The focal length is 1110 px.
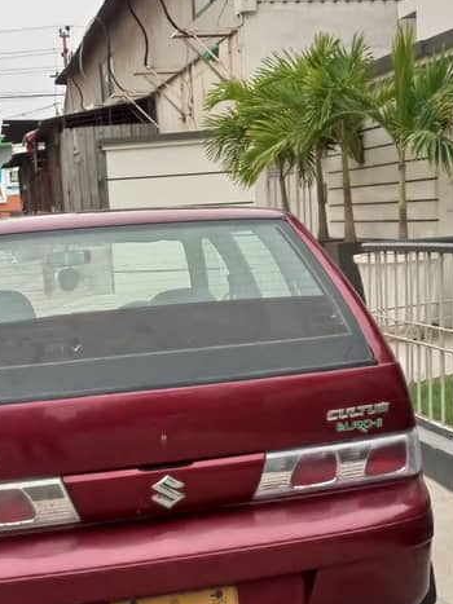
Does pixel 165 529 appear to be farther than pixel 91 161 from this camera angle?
No

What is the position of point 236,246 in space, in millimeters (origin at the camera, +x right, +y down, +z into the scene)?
(32, -182, 3686)

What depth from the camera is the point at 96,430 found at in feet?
9.48

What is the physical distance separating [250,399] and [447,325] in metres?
3.17

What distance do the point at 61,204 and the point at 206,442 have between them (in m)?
24.0

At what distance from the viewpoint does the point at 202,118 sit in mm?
19797

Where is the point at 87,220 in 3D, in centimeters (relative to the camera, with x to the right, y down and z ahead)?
(-46, -27, 368)

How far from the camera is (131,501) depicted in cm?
289

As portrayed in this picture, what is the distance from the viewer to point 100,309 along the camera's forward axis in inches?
133

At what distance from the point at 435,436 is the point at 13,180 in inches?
2354

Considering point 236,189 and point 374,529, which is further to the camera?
point 236,189

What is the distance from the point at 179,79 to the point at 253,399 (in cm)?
1901

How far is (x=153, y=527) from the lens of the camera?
9.61 ft

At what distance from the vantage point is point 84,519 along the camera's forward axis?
2.87 meters

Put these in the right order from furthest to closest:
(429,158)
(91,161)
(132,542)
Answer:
(91,161)
(429,158)
(132,542)

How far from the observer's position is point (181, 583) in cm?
287

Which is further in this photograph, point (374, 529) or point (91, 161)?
point (91, 161)

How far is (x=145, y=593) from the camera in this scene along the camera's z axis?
9.38 ft

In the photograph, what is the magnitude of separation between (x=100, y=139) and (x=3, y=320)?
17.3 m

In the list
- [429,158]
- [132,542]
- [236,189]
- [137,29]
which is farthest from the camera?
[137,29]

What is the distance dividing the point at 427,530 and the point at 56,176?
24.5 m

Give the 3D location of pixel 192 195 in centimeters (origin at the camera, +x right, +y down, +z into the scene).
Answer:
(-56, -171, 1812)

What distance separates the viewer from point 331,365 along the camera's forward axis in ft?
10.4
